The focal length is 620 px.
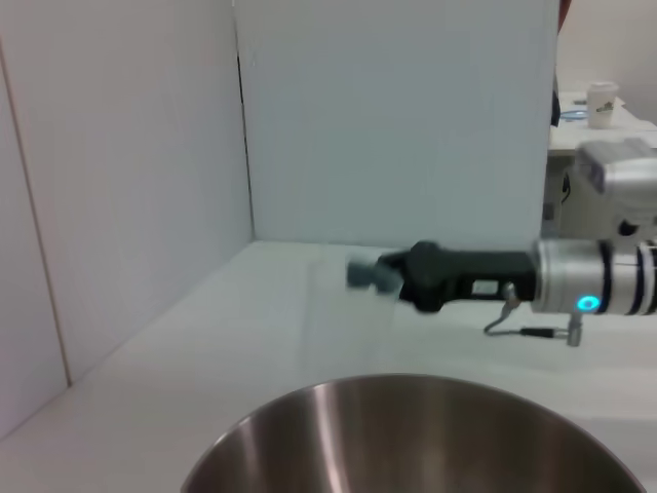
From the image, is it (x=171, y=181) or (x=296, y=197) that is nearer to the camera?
(x=171, y=181)

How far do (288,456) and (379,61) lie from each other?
0.554 m

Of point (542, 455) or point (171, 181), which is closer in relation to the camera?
point (542, 455)

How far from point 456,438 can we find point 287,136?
567mm

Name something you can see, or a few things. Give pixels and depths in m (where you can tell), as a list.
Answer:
- side panel (114, 196): 0.610 m
- clear grain cup (349, 324)

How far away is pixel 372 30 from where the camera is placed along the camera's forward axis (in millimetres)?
768

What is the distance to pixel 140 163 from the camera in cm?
64.7

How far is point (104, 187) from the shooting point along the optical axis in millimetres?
596

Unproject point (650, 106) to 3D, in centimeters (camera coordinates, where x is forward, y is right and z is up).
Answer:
(239.7, 124.7, 54.3)

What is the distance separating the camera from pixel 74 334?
22.40 inches

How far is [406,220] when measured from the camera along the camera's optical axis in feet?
2.769

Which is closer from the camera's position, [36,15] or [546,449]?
[546,449]

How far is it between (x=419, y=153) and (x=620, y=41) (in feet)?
6.378

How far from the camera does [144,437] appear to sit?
0.494m

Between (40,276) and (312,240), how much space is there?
43.6cm

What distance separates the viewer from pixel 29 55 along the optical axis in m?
0.500

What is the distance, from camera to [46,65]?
1.701 ft

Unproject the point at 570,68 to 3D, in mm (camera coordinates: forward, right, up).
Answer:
(2441, 960, 700)
